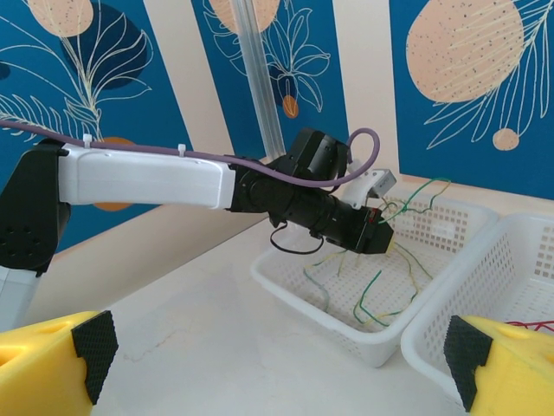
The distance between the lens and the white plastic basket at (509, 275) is 51.4 centimeters.
